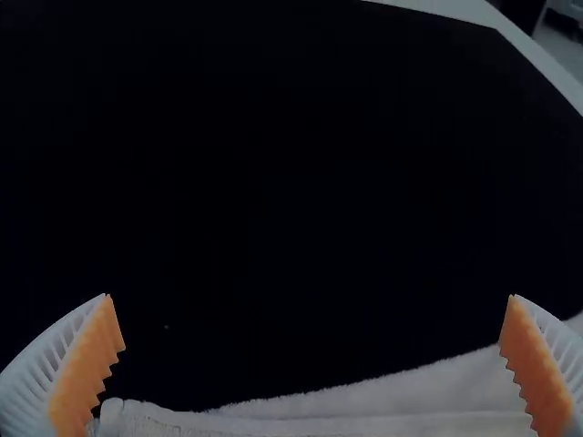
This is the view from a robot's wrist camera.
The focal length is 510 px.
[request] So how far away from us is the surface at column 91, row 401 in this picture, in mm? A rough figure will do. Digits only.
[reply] 101
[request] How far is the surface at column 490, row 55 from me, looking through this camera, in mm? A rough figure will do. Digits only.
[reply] 739
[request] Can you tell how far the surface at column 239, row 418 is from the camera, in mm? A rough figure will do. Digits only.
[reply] 232
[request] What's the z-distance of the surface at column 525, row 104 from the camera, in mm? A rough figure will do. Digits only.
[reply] 641
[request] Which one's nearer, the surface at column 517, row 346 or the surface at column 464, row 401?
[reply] surface at column 517, row 346
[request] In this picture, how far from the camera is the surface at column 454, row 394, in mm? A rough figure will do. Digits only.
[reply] 286
